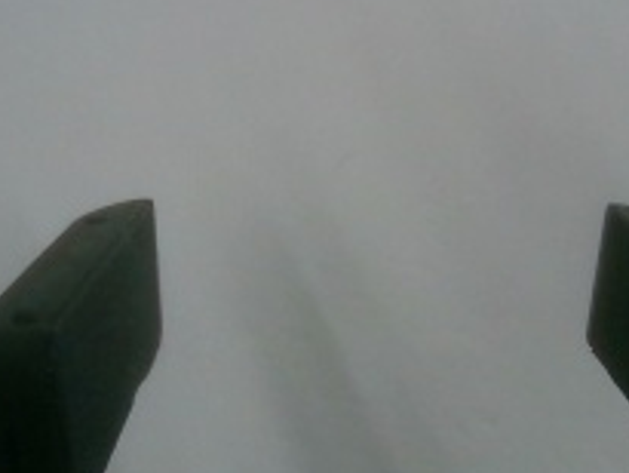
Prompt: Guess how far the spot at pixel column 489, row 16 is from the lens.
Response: roughly 210 mm

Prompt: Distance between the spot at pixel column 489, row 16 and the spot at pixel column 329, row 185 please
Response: roughly 79 mm

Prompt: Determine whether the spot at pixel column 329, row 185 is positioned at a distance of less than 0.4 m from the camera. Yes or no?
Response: yes

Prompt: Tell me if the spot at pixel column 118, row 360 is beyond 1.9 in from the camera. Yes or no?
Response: yes

